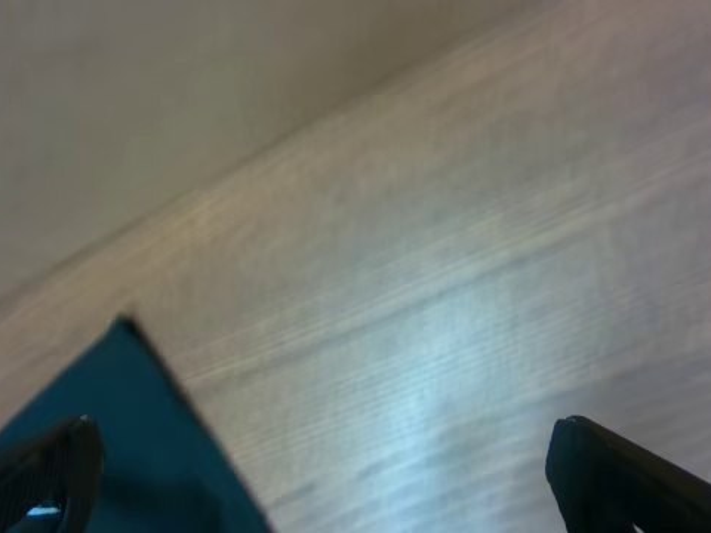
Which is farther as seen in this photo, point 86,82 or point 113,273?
point 113,273

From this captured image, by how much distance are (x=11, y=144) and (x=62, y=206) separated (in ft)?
0.267

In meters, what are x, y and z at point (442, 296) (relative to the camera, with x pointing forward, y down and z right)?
(0.324, 0.020, 0.057)

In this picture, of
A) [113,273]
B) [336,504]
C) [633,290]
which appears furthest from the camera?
[113,273]

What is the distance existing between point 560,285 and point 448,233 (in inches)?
3.05

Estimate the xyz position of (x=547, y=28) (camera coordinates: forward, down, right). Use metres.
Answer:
(0.348, -0.169, 0.136)

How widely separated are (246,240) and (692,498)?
346mm

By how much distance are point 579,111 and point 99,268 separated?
1.332ft

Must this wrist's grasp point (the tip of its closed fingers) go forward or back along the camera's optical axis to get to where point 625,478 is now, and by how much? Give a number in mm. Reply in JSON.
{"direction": "back", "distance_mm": 19}

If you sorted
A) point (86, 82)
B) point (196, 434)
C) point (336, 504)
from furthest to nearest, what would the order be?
point (196, 434)
point (336, 504)
point (86, 82)

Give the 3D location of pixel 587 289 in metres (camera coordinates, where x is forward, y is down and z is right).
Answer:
(0.299, 0.014, 0.140)

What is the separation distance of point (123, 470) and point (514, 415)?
29.2 centimetres

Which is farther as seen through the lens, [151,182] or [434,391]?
[151,182]

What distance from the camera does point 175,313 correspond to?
385mm

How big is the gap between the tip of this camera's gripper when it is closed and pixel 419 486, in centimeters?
23.4

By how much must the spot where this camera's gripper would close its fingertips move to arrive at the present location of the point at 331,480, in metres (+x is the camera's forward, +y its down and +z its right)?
(0.222, 0.107, -0.010)

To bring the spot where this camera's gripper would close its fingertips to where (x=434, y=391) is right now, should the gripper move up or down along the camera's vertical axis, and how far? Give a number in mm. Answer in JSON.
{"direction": "down", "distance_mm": 45}

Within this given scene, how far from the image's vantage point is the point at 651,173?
304 millimetres

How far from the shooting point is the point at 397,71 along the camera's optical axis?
371 millimetres

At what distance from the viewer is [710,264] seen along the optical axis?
28.3 cm

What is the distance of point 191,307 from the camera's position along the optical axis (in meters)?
0.382

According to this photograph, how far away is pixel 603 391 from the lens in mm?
283

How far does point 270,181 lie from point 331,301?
115mm

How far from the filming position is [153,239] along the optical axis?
1.347 feet

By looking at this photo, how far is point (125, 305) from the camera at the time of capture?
0.403 metres

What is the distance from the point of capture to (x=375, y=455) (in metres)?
0.312

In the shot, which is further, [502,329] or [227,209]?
[227,209]
